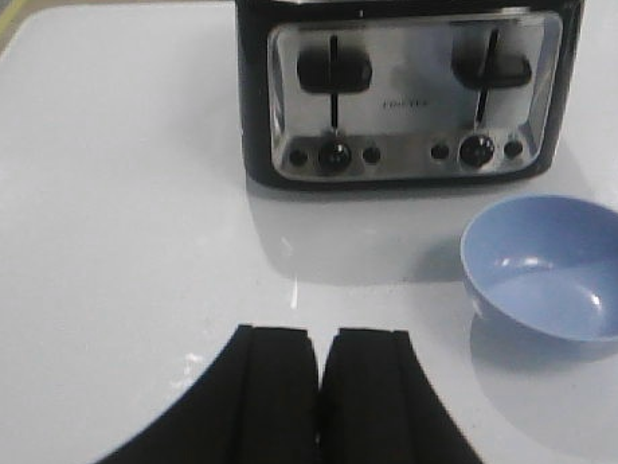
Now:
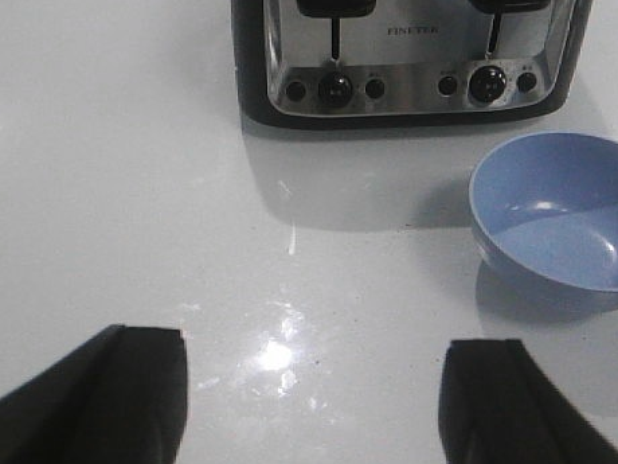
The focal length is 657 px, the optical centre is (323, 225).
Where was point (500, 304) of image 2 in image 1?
[492, 356]
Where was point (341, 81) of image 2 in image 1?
[340, 148]
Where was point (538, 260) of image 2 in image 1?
[527, 314]
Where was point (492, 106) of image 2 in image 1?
[481, 171]
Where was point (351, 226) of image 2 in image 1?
[350, 282]
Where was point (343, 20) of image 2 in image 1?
[341, 96]
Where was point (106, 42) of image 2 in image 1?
[121, 112]
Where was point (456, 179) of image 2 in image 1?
[449, 237]
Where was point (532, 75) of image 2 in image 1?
[518, 143]
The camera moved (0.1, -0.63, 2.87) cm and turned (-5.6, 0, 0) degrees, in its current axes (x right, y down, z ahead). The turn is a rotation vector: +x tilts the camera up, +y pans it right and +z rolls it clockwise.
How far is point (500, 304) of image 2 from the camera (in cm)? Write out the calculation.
Same point in image 1: (492, 356)
Lens distortion: small
Without the rotation = (492, 356) rotated by (5.6, 0, 0) degrees = (490, 290)
Parallax in y = 290 - 304 = -14 px
Pixels from centre = 290 - 225 = 65 px
Depth = (focal length * move down - pixels from centre * move ahead) / parallax = (657 * (-0.63) - 65 * 2.87) / (-14) = (-413.91 - 186.55) / (-14) = -600.46 / (-14) = 42.9 cm
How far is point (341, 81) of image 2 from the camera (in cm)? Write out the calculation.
Same point in image 1: (340, 148)
Lens distortion: small
Without the rotation = (340, 148) rotated by (5.6, 0, 0) degrees = (340, 82)
Parallax in x = 340 - 341 = -1 px, too small to triangulate
Depth: about 48.9 cm
